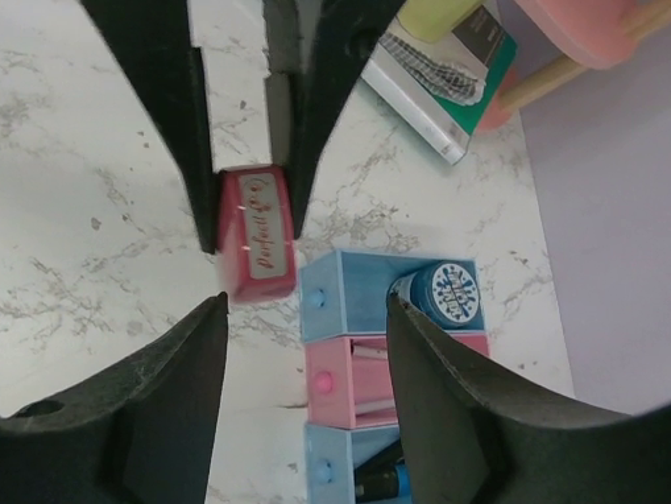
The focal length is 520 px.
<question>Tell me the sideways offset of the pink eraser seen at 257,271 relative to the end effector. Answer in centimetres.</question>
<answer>1.3 centimeters to the left</answer>
